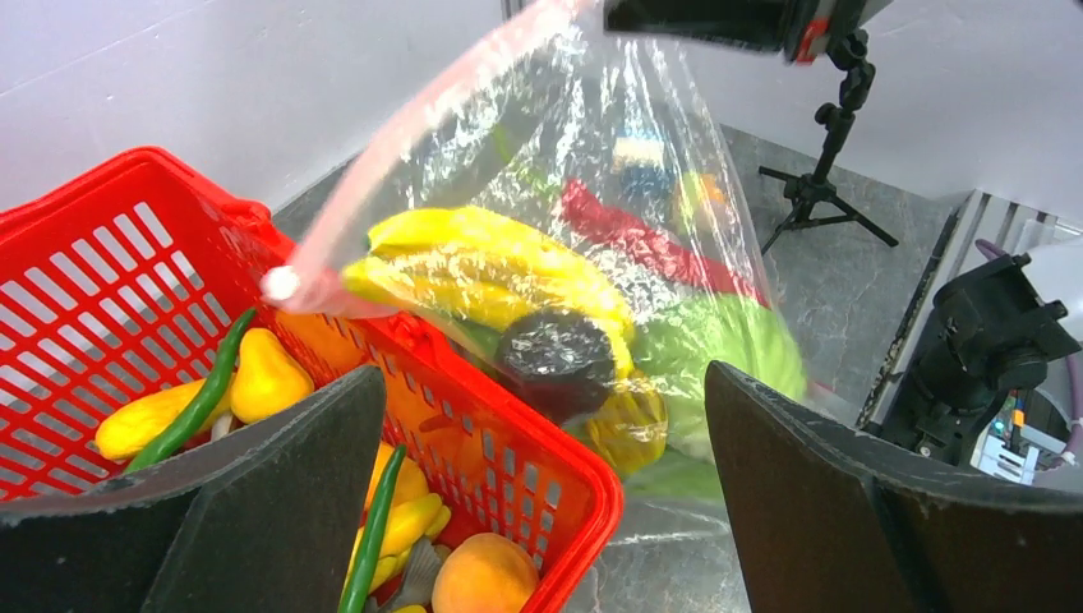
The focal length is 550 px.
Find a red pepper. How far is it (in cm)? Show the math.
Location: (607, 224)
Edges: (562, 198), (727, 293)
Size in pixels = √((727 - 562)² + (293 - 198)²) = 190 px
Actual size ≈ 10.8 cm
Distance from the camera = focal length × actual size / size in pixels = 550 × 10.8 / 190 = 31.3 cm
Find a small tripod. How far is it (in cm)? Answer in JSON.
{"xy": [806, 190], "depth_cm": 60.0}
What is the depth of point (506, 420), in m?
0.274
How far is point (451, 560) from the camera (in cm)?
39.2
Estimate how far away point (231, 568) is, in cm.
7.7
